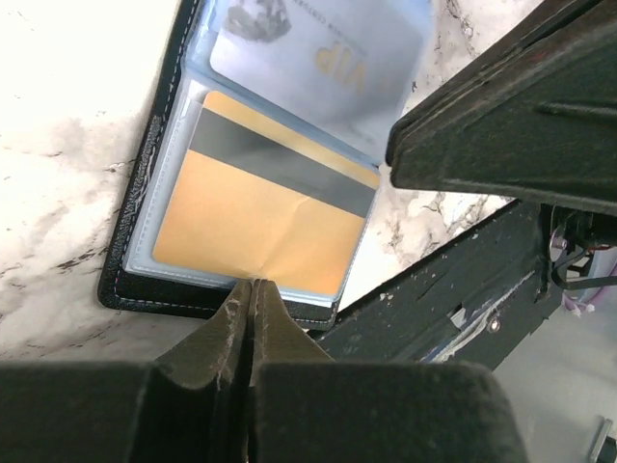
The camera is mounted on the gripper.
How far must I push the gripper forward so the fingertips line up with the card holder near (250, 193)?

2.1 cm

Is the robot's tool lined up with the card holder near (250, 193), allowing 4 cm of error? Write 1 for yes and 0 for no.

1

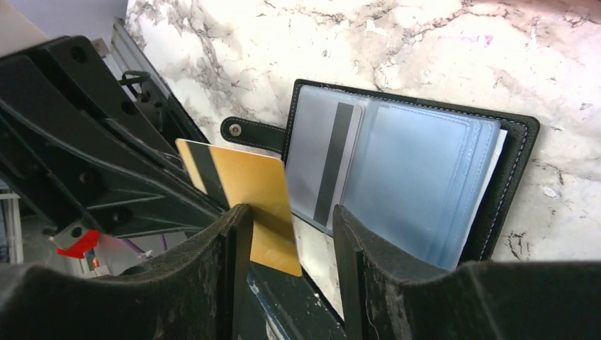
How far must I push the gripper forward so the fingertips line up with the card holder near (520, 125)?

2.1 cm

Is the robot's tool lined up with the yellowish card, allowing 1.4 cm of error? Write 1 for yes and 0 for no.

0

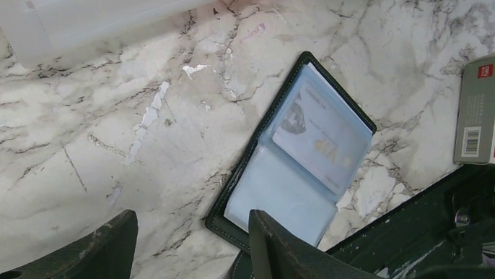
How far must I push the gripper forward so the fingertips line up with the card holder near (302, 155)?

8.8 cm

